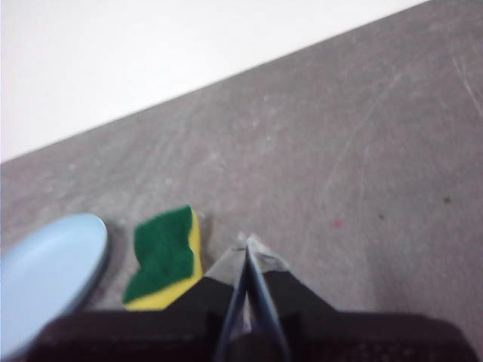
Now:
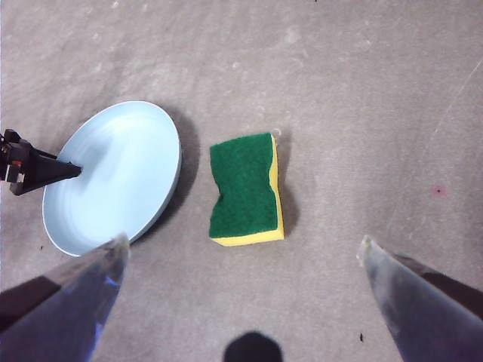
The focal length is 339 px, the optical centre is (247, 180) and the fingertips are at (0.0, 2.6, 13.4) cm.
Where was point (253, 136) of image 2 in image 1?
[174, 211]
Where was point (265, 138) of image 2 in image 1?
[185, 210]
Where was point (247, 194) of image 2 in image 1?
[165, 255]
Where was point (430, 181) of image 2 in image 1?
[329, 219]
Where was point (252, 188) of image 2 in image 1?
[170, 250]
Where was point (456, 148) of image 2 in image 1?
[345, 193]
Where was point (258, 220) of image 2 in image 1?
[173, 271]
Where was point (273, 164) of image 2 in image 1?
[192, 229]
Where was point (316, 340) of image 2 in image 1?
out of view
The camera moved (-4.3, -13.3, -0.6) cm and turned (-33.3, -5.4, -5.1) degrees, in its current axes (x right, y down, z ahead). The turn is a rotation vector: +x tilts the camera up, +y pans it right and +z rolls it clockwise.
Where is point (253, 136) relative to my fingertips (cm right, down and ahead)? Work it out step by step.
In image 1: (174, 211)
Lens distortion: small
Corrected for the turn = (174, 211) rotated by (33.3, 5.4, 5.1) degrees = (207, -6)
Parallax in y = -6 - 136 = -142 px
Pixels from centre = -6 - 180 = -186 px
Depth = (focal length * move down - pixels from centre * move ahead) / parallax = (339 * (-13.3) - (-186) * (-0.6)) / (-142) = (-4508.7 - 111.6) / (-142) = -4620.3 / (-142) = 32.5 cm
Right of the camera = (x - centre x) * depth / focal length = (253 - 247) * 32.5 / 339 = 0.6 cm
Down from the camera = (y - centre y) * depth / focal length = (136 - 180) * 32.5 / 339 = -4.2 cm
From the fingertips = (right, down, depth) - fingertips = (0.6, -4.2, 32.5) - (0.0, 2.6, 13.4) = (0.6, -6.8, 19.1) cm
Would the fingertips close on that exact spot? no
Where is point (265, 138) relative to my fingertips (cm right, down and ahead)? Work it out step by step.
In image 1: (185, 210)
Lens distortion: small
Corrected for the turn = (185, 210) rotated by (33.3, 5.4, 5.1) degrees = (219, -6)
Parallax in y = -6 - 138 = -144 px
Pixels from centre = -6 - 180 = -186 px
Depth = (focal length * move down - pixels from centre * move ahead) / parallax = (339 * (-13.3) - (-186) * (-0.6)) / (-144) = (-4508.7 - 111.6) / (-144) = -4620.3 / (-144) = 32.1 cm
Right of the camera = (x - centre x) * depth / focal length = (265 - 247) * 32.1 / 339 = 1.7 cm
Down from the camera = (y - centre y) * depth / focal length = (138 - 180) * 32.1 / 339 = -4.0 cm
From the fingertips = (right, down, depth) - fingertips = (1.7, -4.0, 32.1) - (0.0, 2.6, 13.4) = (1.7, -6.6, 18.7) cm
Would the fingertips close on that exact spot? no
